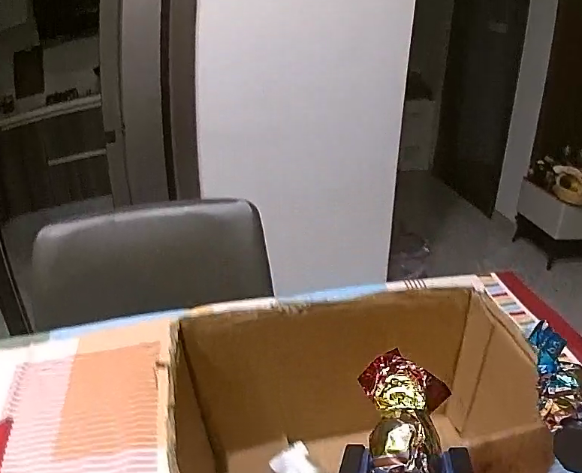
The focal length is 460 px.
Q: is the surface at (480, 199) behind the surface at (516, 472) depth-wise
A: yes
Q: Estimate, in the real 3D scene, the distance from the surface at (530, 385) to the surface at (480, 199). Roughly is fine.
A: 2.9 m
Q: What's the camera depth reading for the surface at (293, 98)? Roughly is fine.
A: 1.3 m
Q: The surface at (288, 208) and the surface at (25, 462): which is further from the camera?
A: the surface at (288, 208)
